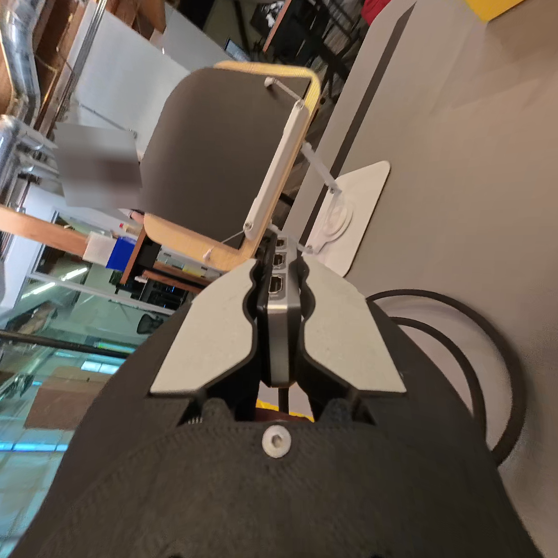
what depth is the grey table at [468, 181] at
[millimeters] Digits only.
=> 273
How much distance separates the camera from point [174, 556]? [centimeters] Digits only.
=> 4
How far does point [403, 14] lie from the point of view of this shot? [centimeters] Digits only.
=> 54
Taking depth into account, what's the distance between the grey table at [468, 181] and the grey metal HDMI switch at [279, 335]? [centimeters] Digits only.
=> 32
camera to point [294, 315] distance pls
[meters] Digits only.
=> 0.09
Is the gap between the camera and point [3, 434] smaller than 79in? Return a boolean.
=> False
